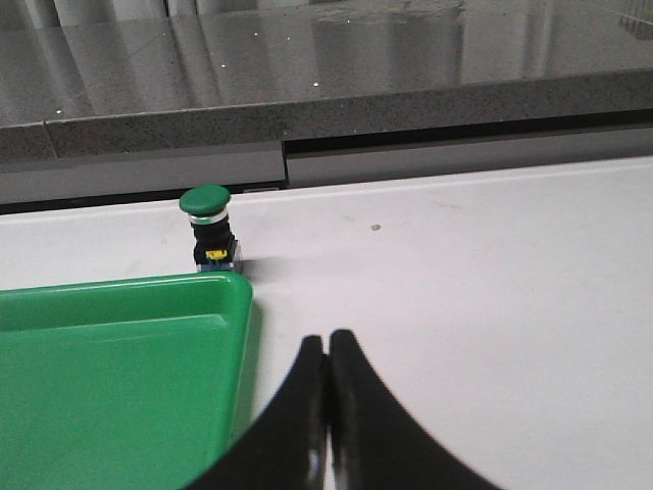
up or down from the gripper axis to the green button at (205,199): Down.
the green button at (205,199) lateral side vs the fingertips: Left.
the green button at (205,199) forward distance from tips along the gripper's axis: 261 millimetres.
